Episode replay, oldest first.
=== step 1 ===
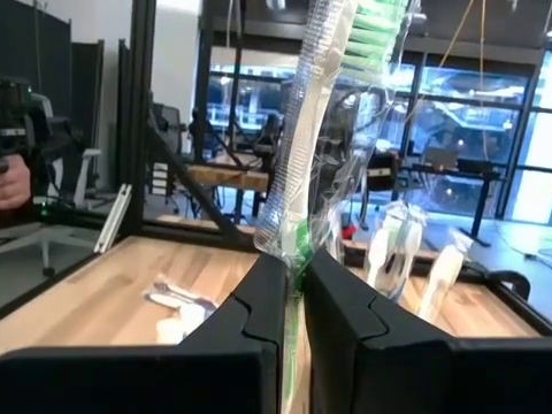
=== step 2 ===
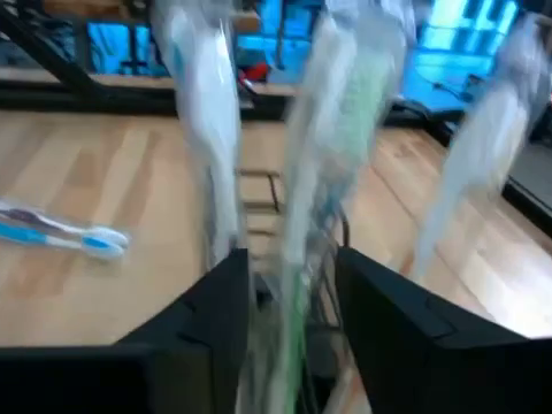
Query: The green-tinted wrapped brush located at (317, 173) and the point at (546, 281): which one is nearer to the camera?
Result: green-tinted wrapped brush located at (317, 173)
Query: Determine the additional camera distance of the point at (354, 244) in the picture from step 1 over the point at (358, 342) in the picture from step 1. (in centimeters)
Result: 74.7
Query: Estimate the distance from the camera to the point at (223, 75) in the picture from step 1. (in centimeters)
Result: 369.4
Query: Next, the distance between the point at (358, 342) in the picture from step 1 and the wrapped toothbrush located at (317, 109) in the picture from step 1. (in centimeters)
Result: 6.4
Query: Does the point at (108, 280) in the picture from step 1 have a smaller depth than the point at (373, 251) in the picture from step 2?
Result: No
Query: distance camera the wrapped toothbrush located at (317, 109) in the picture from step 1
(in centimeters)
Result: 10.3
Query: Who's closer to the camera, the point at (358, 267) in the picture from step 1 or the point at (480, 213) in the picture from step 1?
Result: point at (358, 267) in the picture from step 1
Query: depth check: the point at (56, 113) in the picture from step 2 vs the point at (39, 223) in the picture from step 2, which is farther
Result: point at (56, 113) in the picture from step 2
